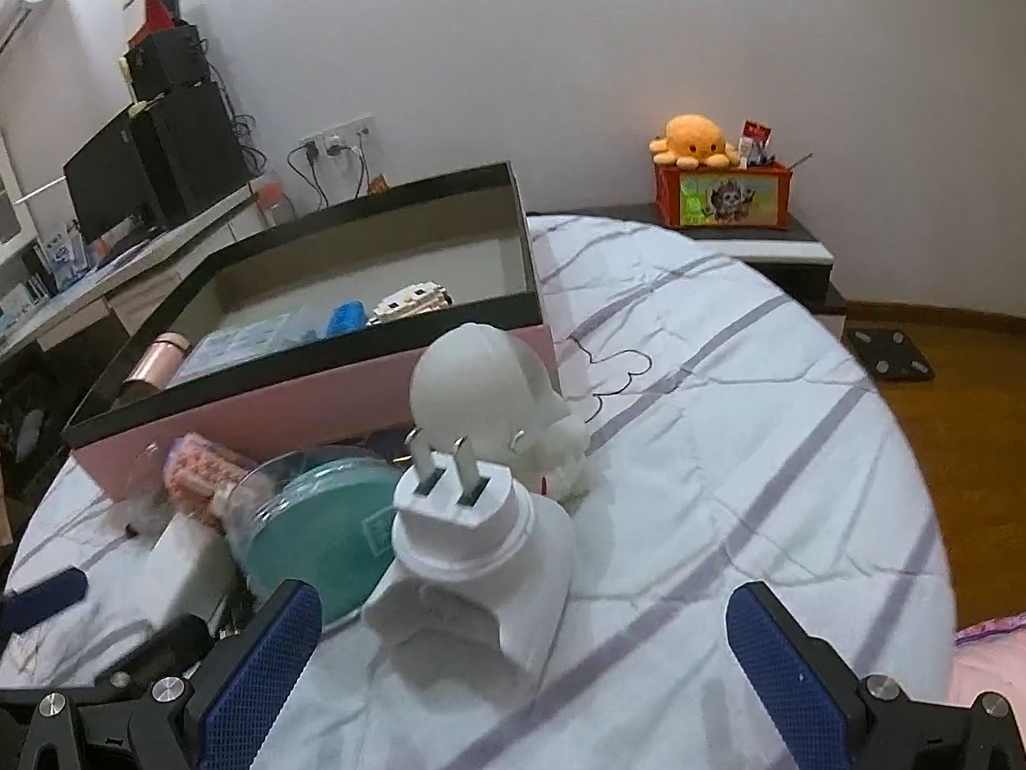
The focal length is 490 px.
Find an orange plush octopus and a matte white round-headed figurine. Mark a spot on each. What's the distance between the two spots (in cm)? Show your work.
Orange plush octopus: at (691, 139), depth ≈ 88.9 cm
Matte white round-headed figurine: at (491, 398), depth ≈ 13.5 cm
Difference in the image plane ≈ 79.1 cm
Depth difference = 88.9 − 13.5 = 75.4 cm
Distance = √(difference in the image plane² + depth difference²) = √(79.1² + 75.4²) = 109.3 cm
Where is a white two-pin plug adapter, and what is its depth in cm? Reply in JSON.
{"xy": [468, 530], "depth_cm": 10.9}
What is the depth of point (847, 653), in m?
0.109
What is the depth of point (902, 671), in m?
0.099
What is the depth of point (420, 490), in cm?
11.8
